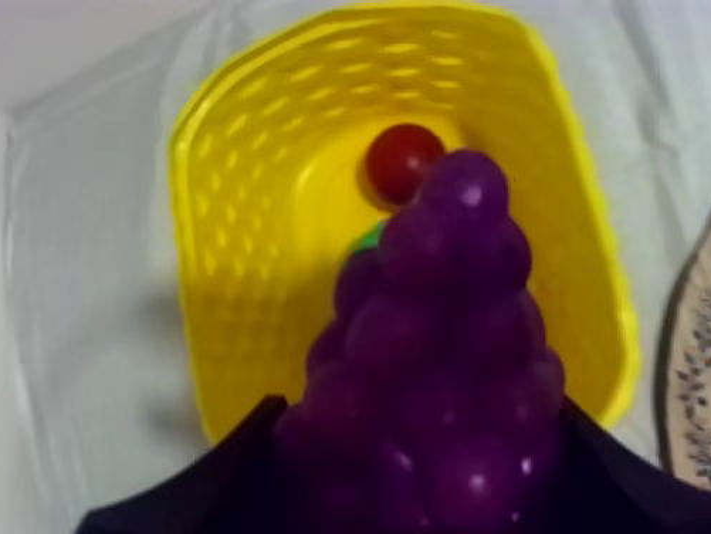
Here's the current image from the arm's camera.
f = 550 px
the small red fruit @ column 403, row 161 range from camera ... 12.2 inches
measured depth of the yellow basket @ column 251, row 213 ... 13.0 inches
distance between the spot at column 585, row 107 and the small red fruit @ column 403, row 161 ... 5.1 inches
